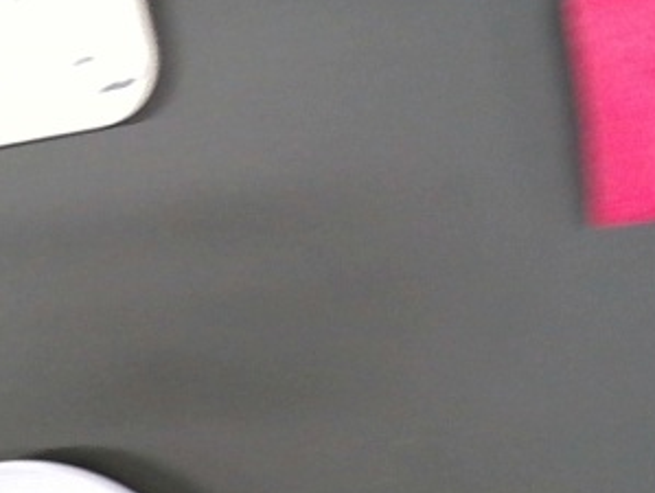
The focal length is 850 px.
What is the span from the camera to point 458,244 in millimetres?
429

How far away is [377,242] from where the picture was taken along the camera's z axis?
0.436 meters

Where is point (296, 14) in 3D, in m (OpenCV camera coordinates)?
(-0.016, -0.110, 0.411)

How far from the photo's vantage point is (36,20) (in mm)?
431

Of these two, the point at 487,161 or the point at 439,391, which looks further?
the point at 439,391

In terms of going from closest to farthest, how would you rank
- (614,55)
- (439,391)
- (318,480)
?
(614,55) < (439,391) < (318,480)

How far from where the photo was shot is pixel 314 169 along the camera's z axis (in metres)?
0.431

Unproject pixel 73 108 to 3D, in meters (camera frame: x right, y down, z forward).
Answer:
(-0.134, -0.073, 0.439)

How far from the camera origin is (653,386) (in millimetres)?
432

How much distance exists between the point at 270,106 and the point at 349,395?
0.527 ft

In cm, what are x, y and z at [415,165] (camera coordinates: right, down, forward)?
(4.1, -3.9, 42.2)

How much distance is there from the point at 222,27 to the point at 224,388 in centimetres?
19.7

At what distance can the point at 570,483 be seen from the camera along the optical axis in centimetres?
45.5

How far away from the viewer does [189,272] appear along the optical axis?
460 mm

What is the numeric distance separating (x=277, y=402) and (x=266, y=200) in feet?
0.380

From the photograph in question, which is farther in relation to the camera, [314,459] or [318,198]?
[314,459]

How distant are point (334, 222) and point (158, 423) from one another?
6.53 inches

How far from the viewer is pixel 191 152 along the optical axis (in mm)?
440

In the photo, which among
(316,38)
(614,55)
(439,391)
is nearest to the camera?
(614,55)

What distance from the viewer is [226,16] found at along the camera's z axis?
41.7cm

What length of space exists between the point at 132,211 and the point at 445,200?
0.166m

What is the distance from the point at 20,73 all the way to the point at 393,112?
197mm
